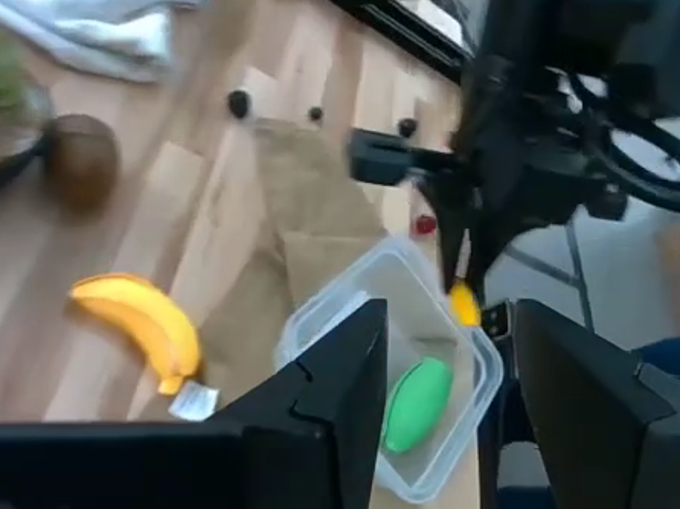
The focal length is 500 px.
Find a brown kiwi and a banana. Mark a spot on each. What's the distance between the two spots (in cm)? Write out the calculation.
Brown kiwi: at (81, 157), depth ≈ 33.6 cm
Banana: at (118, 296), depth ≈ 32.9 cm
Gap in the image plane ≈ 9.9 cm
Depth gap = 33.6 - 32.9 = 0.7 cm
Straight-line distance = √(gap in the image plane² + depth gap²) = √(9.9² + 0.7²) = 9.9 cm
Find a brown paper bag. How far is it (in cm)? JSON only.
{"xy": [322, 229], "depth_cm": 49.4}
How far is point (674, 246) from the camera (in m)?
3.24
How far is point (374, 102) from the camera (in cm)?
64.8
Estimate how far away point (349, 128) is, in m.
0.59
